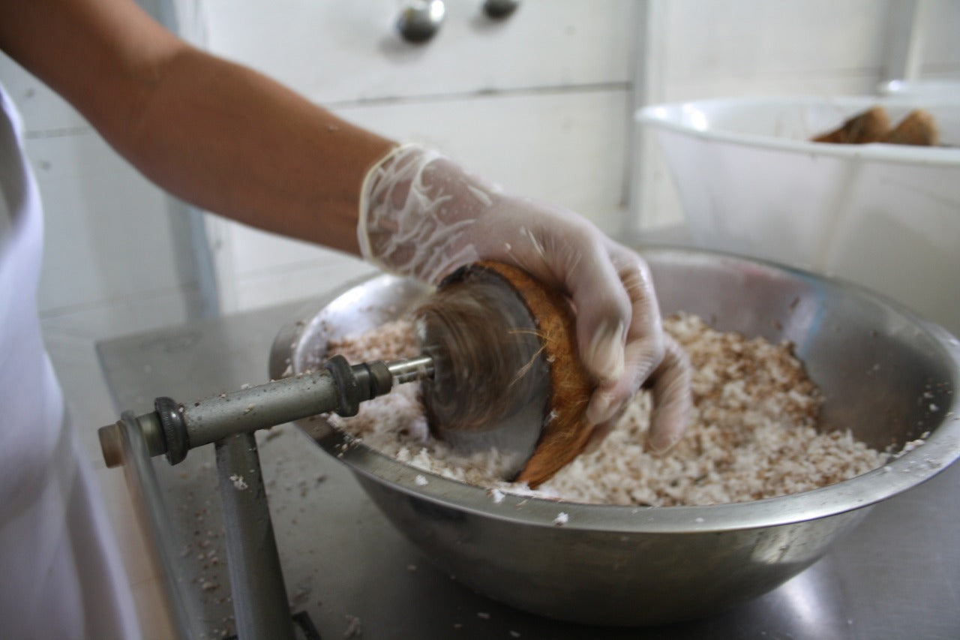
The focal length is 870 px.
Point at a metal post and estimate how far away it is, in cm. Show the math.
Location: (250, 543)
Edge pixels: (233, 435), (266, 637)
Size in pixels = sqrt((266 - 233)^2 + (637 - 435)^2) = 205 px
Real size: about 8.6 cm
Distance from the camera = focal length * real size / size in pixels = 870 * 8.6 / 205 = 36.5 cm
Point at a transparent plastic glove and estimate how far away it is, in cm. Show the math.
Location: (544, 246)
Edge pixels: (377, 165), (688, 379)
Size in pixels = sqrt((688 - 377)^2 + (379 - 165)^2) = 378 px
Real size: about 22.1 cm
Distance from the camera = focal length * real size / size in pixels = 870 * 22.1 / 378 = 50.9 cm
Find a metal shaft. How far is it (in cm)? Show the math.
Location: (263, 404)
Edge pixels: (102, 448), (433, 365)
Size in pixels = sqrt((433 - 102)^2 + (448 - 365)^2) = 341 px
Real size: about 14.4 cm
Distance from the camera = focal length * real size / size in pixels = 870 * 14.4 / 341 = 36.7 cm
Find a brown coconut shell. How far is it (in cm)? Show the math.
Location: (562, 375)
Edge pixels: (538, 280), (565, 463)
Size in pixels = sqrt((565 - 538)^2 + (463 - 280)^2) = 185 px
Real size: about 9.4 cm
Distance from the camera = focal length * real size / size in pixels = 870 * 9.4 / 185 = 44.2 cm
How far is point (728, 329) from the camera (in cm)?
67.5
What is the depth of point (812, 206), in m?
0.662
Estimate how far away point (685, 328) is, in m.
0.669
